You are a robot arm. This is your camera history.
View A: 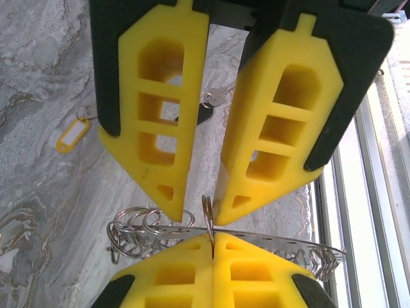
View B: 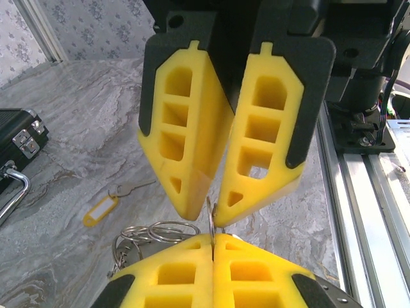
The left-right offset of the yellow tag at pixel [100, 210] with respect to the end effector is 14 centimeters to the left.
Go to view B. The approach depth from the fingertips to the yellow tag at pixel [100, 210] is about 18 centimeters.
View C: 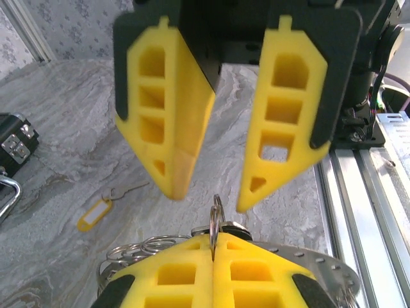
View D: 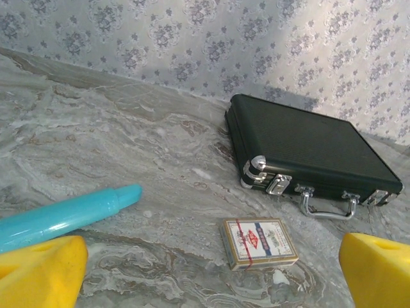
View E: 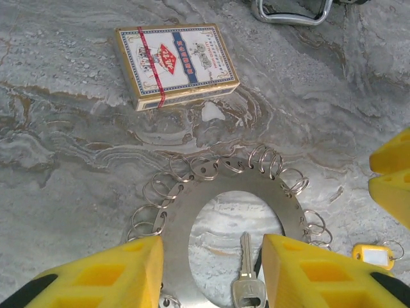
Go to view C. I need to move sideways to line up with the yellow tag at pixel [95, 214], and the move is 14 centimeters to the left.
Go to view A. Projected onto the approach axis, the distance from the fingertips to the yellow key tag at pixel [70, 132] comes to 21 centimeters.
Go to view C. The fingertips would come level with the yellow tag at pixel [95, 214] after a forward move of 18 centimeters.
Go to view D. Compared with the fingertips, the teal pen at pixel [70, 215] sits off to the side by 14 centimeters to the left.
